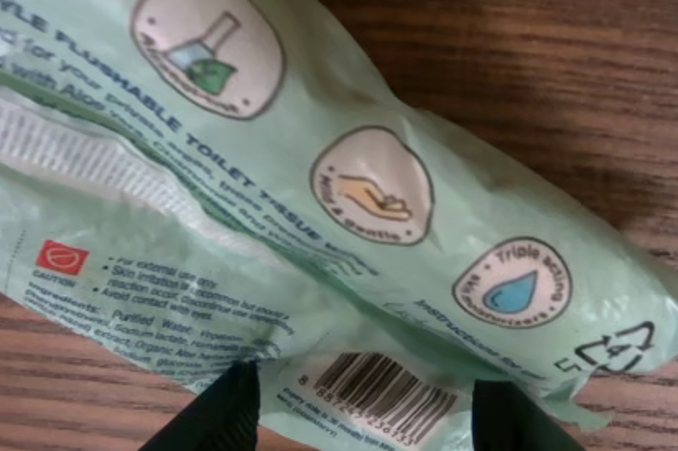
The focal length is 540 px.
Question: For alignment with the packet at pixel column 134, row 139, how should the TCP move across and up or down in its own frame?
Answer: 3.1 centimetres left, then 4.8 centimetres up

